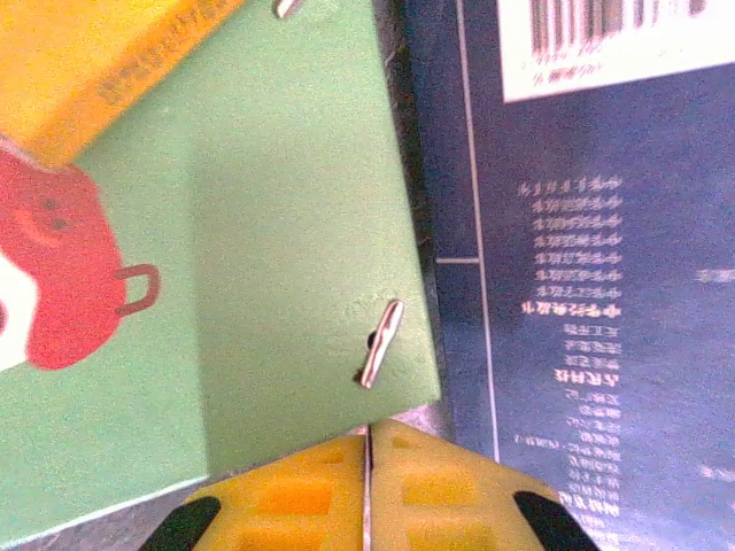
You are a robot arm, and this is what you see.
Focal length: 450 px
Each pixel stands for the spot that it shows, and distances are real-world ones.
Can you measure the spot at [302, 287] to the spot at [287, 474]?
30 millimeters

Can you measure the spot at [394, 183] to the spot at [254, 495]?
52 millimeters

Can you measure the spot at [257, 125] to the spot at [461, 392]?
80 millimeters

Work out how far the spot at [418, 209] is from the camera's viewpoint.
101 millimeters

For the spot at [302, 287] and the spot at [461, 392], whose distance to the camera is larger?
The spot at [461, 392]

The spot at [287, 474] is how far from the camera?
71 millimeters

Let me know the depth of the spot at [394, 183].
74 millimeters

